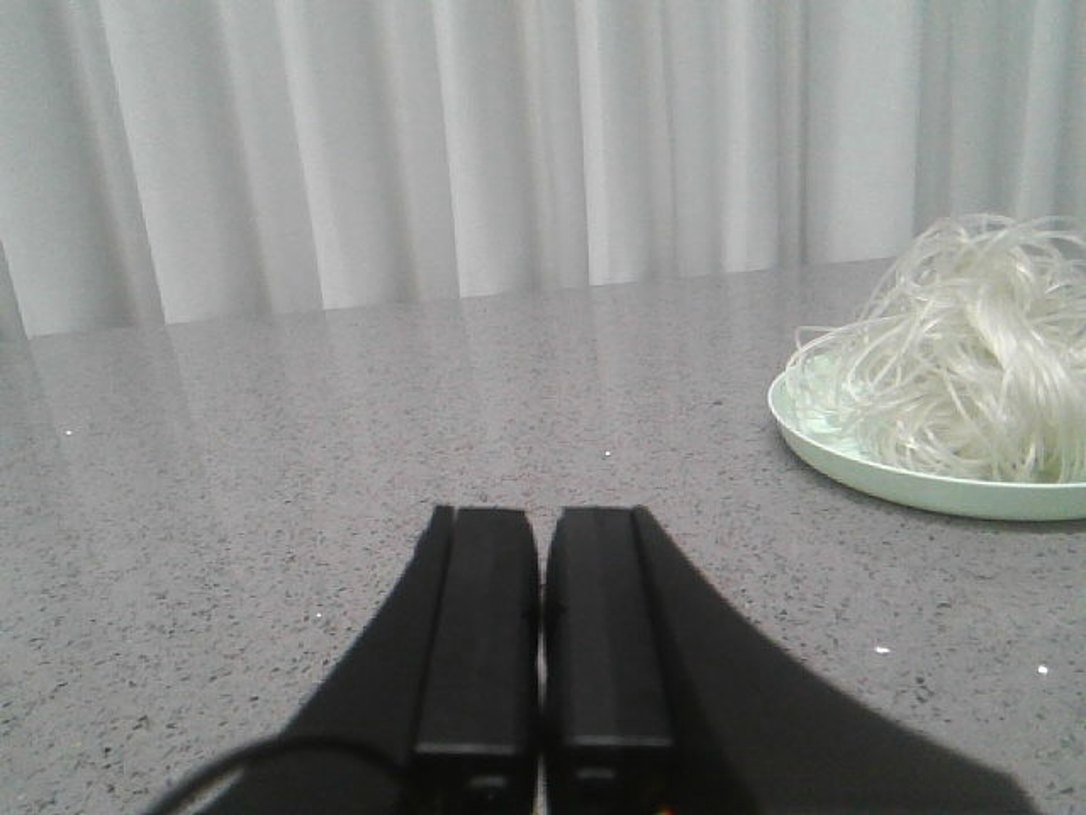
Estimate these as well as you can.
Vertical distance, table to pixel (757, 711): 12.2 cm
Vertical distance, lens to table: 17.2 cm
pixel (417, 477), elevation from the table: 0.0 cm
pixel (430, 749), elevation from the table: 12.1 cm
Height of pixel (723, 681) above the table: 12.2 cm
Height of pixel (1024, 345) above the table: 6.3 cm
